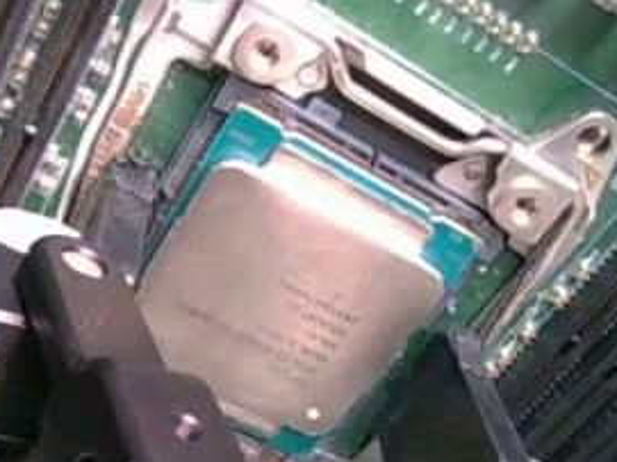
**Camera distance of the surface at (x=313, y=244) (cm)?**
14.1

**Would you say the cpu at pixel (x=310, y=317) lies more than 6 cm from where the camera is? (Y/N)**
Y

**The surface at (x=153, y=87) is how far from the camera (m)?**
0.136

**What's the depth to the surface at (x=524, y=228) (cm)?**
14.3

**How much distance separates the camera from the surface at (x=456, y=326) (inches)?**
6.3

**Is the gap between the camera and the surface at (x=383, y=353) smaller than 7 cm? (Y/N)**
N

